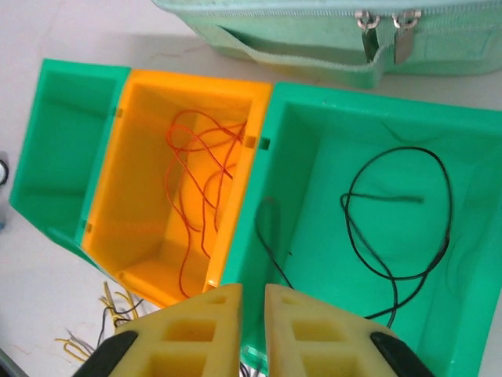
left or right for the orange bin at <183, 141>
Left.

Lateral shift needed to align the end effector with the pale green case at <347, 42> (inches)?
2.1 in right.

Based on the wrist camera, what up or down move of the end effector aligns it with the pale green case (inches)?
2.7 in up.

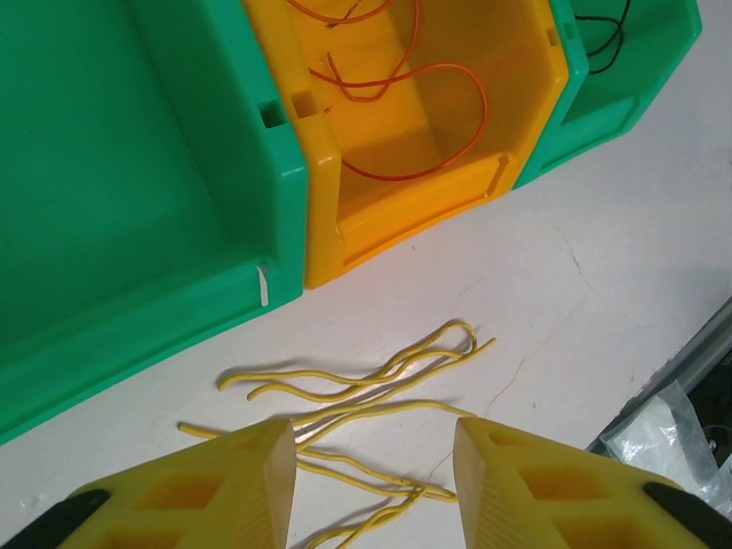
left or right for the yellow bin at <400, 134>
Right.

Lateral shift needed to align the end effector with the green plastic bin at <153, 174> (inches)?
3.3 in left.

Based on the wrist camera, what up or down move of the end effector aligns it with the yellow bin at <400, 134> (inches)?
1.5 in up.

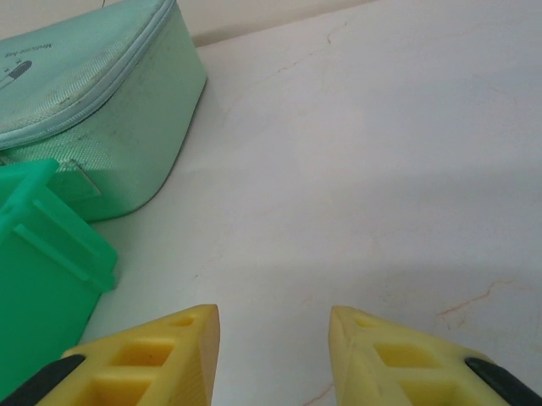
left or right for the pale green case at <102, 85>
Left.

Lateral shift needed to align the end effector with the green bin at <57, 264> (inches)?
4.4 in left.

Based on the wrist camera, what up or down move of the end effector aligns it with the pale green case (inches)?
1.8 in up.

